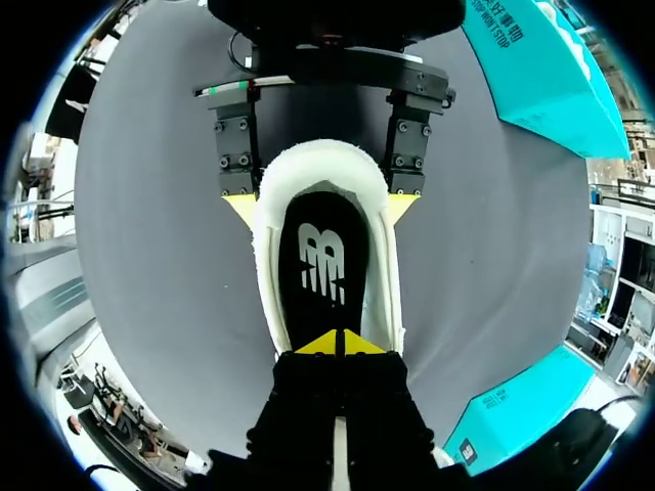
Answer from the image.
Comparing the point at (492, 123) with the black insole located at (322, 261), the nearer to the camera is the black insole located at (322, 261).
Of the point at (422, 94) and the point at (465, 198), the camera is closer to the point at (422, 94).
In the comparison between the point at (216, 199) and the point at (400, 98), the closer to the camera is the point at (400, 98).
